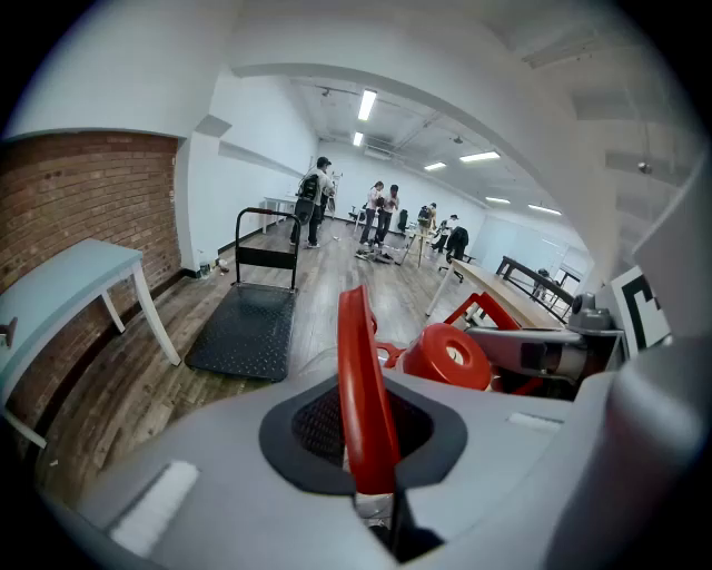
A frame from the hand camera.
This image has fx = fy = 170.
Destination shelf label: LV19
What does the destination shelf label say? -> LV19
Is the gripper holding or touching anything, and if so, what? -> Nothing that I can see
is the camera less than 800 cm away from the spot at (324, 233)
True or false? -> true
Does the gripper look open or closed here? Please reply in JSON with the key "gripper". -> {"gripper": "closed"}
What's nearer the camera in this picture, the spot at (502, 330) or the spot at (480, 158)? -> The spot at (502, 330), by the look of it.
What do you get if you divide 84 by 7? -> Dividing 84 by 7 gives 12.
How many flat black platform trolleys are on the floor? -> One trolley
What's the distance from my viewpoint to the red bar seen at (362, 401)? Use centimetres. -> Depth: 6 cm.
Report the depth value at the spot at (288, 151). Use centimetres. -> Its depth is about 312 cm.
